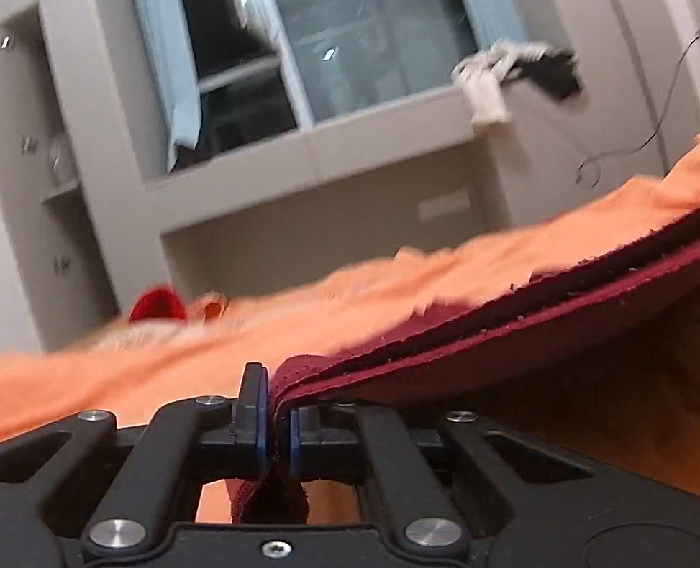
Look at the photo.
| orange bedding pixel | (55,394) |
